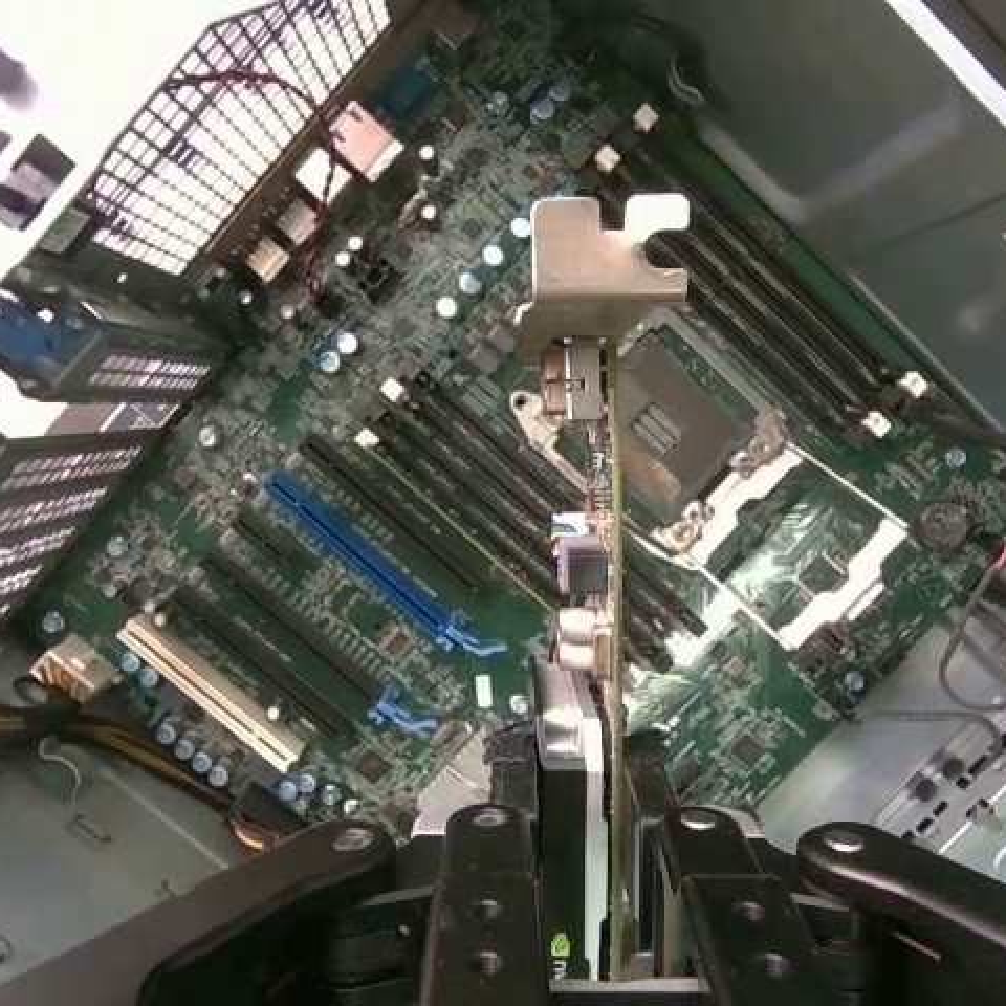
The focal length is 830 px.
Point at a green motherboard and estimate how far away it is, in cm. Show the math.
Location: (378, 397)
Opposite edges: (296, 803), (773, 218)
Span in the image = √((773 - 296)² + (803 - 218)²) = 755 px
Real span ≈ 30.4 cm
Distance from the camera = focal length · real span / span in the image = 830 · 30.4 / 755 = 33.4 cm
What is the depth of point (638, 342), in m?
0.322
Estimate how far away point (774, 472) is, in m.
0.320
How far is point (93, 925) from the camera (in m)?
0.255
